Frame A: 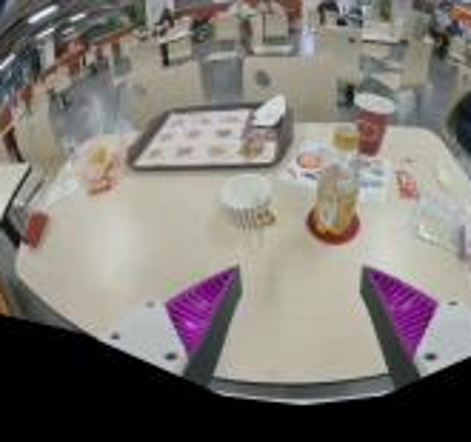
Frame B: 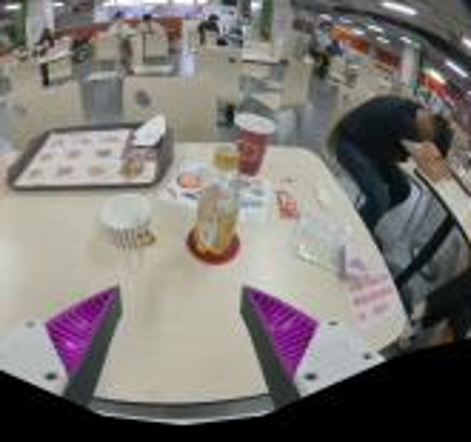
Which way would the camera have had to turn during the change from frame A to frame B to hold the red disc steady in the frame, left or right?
left
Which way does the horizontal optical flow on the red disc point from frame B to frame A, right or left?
right
